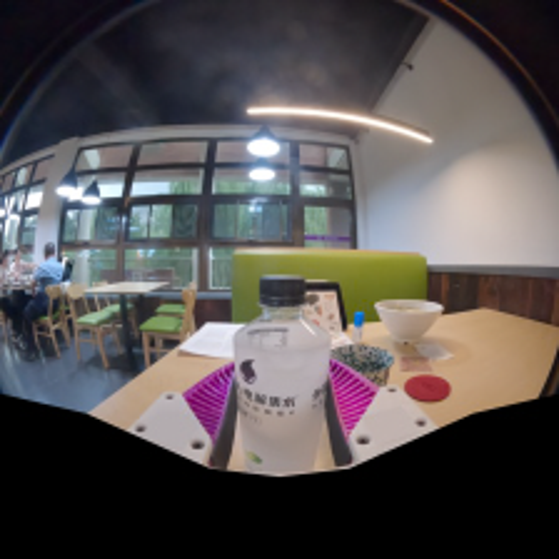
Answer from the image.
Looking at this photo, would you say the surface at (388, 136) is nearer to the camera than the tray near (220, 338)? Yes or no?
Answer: no
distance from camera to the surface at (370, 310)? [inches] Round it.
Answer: approx. 51 inches
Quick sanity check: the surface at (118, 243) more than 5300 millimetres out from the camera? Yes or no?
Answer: no
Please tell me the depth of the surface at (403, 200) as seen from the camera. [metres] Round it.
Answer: approx. 2.11 metres
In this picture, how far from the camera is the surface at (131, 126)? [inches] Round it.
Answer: approx. 82 inches
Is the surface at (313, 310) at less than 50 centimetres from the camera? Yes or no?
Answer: no
